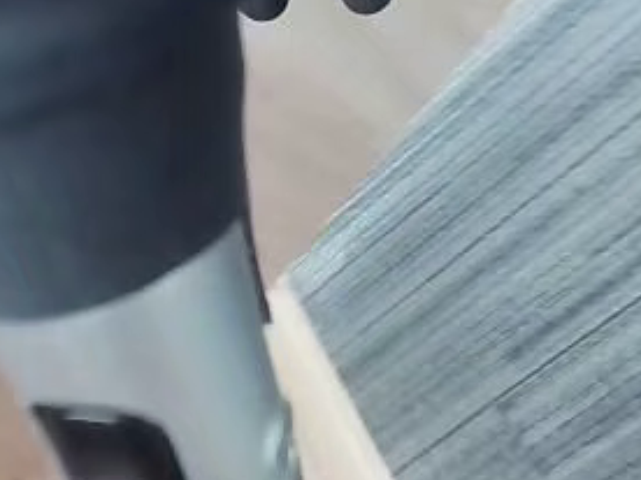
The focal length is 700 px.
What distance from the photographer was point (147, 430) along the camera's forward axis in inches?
2.82

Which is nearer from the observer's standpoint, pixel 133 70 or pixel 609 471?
pixel 133 70

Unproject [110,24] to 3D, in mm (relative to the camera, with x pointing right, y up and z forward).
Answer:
(-14, 14, 45)

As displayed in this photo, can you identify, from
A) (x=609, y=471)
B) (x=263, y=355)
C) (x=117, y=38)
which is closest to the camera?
(x=117, y=38)

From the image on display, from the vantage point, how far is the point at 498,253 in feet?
2.172

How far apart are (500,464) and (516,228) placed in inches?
8.07

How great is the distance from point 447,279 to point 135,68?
0.650 metres

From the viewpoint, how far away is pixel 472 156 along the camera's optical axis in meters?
0.690

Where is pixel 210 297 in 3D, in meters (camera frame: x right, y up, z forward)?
(-0.010, -0.005, 0.063)

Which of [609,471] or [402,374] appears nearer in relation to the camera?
[609,471]

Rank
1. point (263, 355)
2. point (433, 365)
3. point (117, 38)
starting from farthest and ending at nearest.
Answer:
point (433, 365), point (263, 355), point (117, 38)

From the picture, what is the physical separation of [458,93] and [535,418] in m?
0.311

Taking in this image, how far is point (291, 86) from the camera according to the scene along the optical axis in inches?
20.95

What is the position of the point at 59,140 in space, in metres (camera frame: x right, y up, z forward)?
(-0.018, 0.007, 0.048)

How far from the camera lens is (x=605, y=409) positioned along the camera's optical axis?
60.0cm

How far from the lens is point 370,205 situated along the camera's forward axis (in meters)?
0.734

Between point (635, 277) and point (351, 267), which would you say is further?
point (351, 267)

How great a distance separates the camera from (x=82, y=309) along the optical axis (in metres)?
0.058

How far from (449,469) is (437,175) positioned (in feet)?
0.888

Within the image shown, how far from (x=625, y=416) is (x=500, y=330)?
0.117m

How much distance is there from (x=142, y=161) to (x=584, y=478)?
62.3 centimetres

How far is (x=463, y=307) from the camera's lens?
67.1 cm

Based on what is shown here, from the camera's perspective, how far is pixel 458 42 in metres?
0.629
